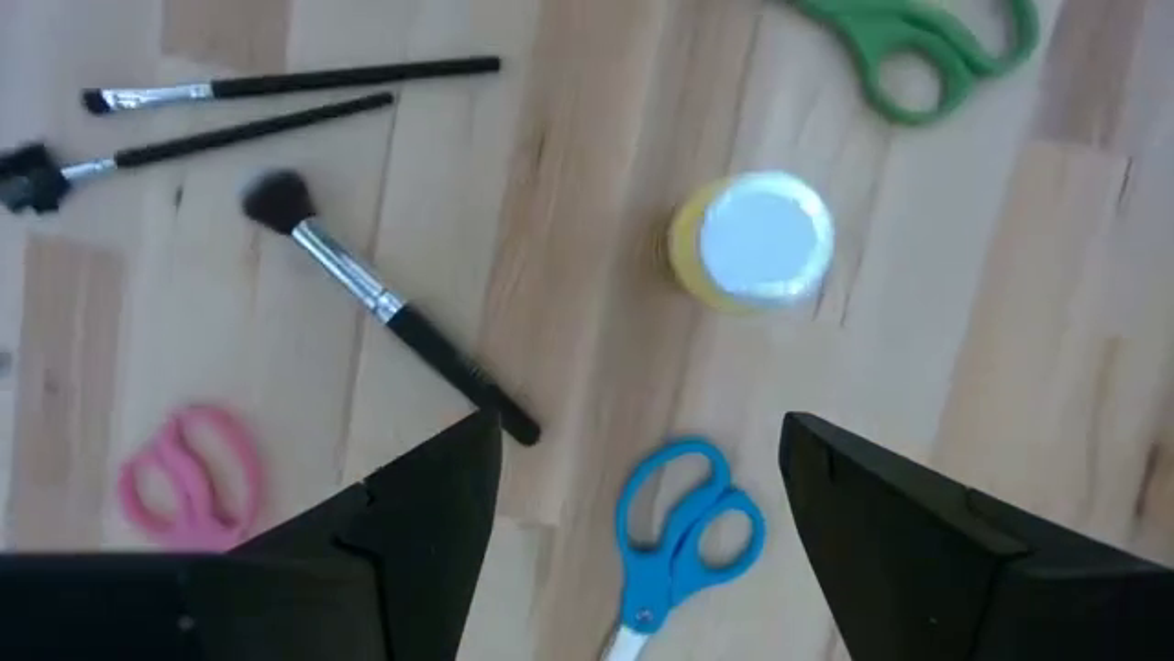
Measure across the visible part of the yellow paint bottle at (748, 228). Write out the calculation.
Physical size: about 2.7 cm
Opposite edges: (741, 174), (760, 309)
Apparent size = sqrt((760 - 741)^2 + (309 - 174)^2) = 136 px
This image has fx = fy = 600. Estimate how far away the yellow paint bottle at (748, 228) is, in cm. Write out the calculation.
Depth = focal length * physical size / apparent size = 600 * 2.7 / 136 = 11.9 cm
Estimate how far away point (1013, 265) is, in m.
0.212
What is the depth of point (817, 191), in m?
0.212
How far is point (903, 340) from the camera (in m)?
0.217
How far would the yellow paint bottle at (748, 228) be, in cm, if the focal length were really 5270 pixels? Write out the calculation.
Depth = focal length * physical size / apparent size = 5270 * 2.7 / 136 = 104.6 cm
